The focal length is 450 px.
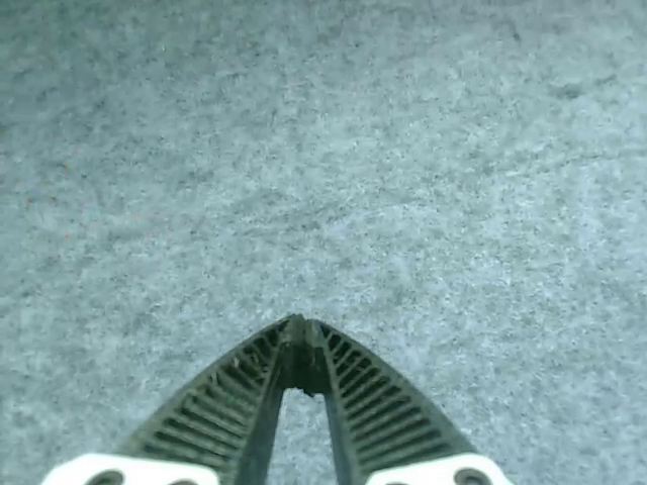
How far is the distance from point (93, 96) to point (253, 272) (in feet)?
0.404

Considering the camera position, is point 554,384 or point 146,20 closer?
point 554,384

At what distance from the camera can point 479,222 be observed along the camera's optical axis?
188 mm

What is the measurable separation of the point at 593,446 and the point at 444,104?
150mm

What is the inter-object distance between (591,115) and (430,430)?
0.594 feet

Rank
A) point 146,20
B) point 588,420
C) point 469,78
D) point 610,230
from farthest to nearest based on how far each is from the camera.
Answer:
point 146,20
point 469,78
point 610,230
point 588,420

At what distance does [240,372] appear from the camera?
0.100m

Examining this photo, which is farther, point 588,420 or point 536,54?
point 536,54

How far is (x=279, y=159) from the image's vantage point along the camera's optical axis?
0.666 feet

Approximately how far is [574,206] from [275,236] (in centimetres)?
12.4

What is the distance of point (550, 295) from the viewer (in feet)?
0.574

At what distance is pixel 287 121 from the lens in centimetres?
21.1

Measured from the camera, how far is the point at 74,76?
226 mm

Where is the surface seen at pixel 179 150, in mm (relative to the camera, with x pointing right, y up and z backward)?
(-70, 42, -207)

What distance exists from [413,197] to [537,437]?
0.100m

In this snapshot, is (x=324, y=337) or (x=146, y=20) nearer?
(x=324, y=337)

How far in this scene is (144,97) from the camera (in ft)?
0.719

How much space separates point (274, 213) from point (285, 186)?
0.014 meters

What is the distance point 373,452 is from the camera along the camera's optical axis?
0.081m

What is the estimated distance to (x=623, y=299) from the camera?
17.3 cm

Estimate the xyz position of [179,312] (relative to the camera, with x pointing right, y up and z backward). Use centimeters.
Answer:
(-6.1, -2.7, -17.8)

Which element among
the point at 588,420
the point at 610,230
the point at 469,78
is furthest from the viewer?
the point at 469,78

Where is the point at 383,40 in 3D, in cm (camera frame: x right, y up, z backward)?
(2.4, 10.1, -22.8)
